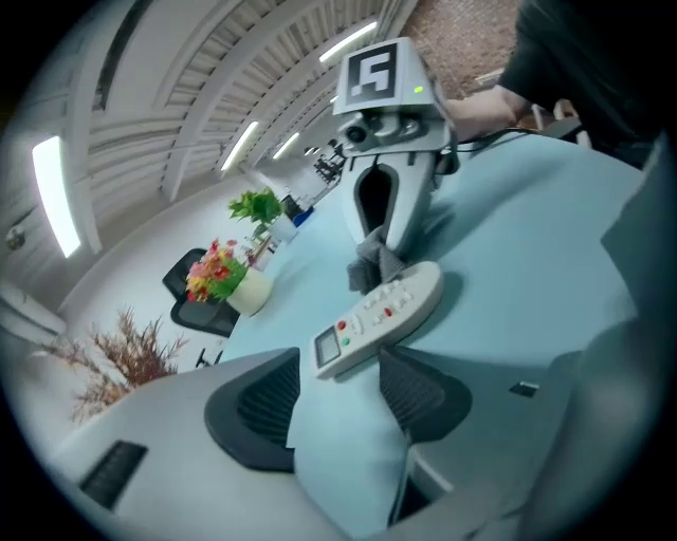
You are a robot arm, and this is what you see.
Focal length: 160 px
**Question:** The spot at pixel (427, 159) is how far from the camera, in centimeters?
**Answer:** 10.5 cm.

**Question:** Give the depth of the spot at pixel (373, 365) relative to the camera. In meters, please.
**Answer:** 0.117 m.

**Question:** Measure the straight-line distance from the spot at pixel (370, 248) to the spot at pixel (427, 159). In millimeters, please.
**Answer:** 90 mm.

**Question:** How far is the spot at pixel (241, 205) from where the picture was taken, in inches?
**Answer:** 22.9 in.

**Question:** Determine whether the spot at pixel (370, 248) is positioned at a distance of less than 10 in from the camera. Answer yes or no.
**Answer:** Yes.

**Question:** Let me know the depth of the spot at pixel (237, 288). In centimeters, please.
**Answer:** 34.7 cm.

